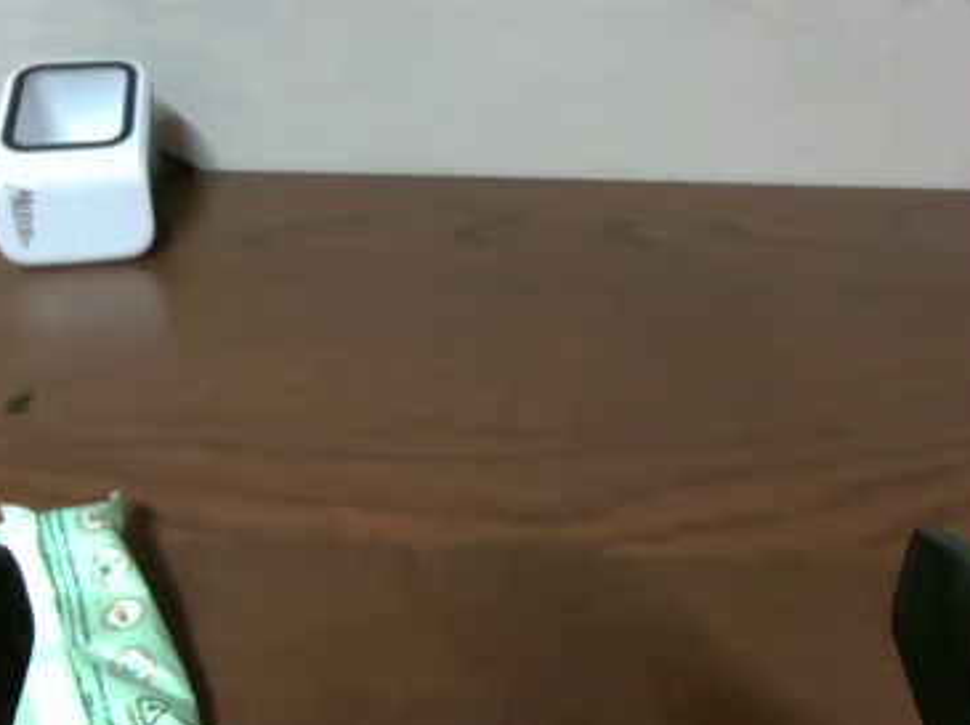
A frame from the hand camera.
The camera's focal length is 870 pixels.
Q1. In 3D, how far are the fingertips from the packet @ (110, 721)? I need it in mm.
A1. 183 mm.

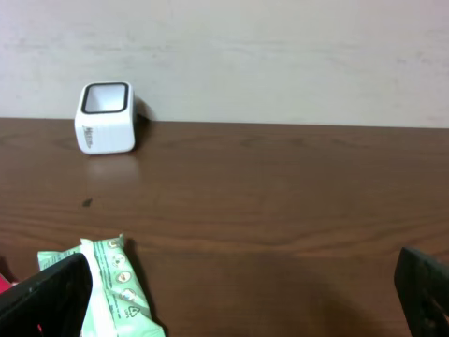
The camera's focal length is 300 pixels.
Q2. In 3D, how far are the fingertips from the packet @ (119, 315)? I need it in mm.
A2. 183 mm.

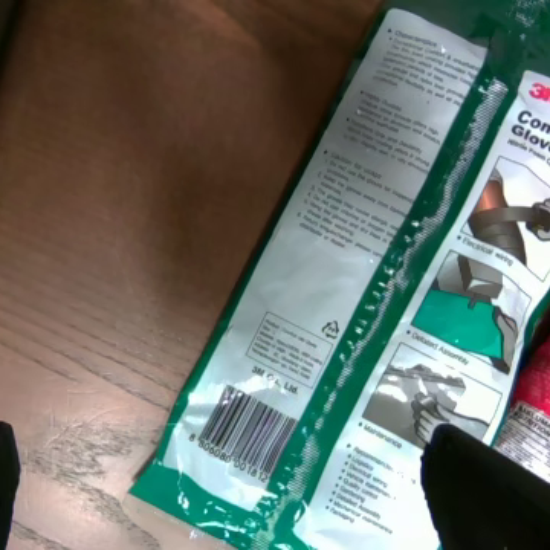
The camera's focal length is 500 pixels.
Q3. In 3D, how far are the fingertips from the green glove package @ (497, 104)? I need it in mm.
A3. 213 mm.

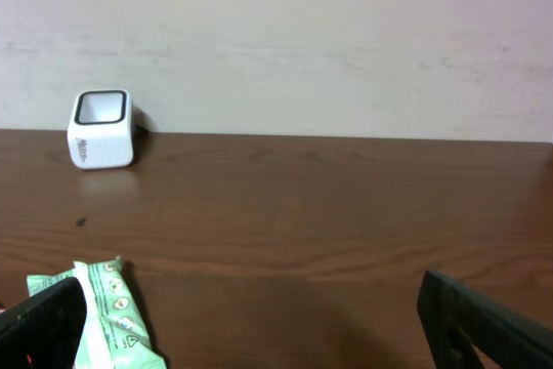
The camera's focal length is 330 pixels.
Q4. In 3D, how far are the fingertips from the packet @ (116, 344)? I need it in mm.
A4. 183 mm.

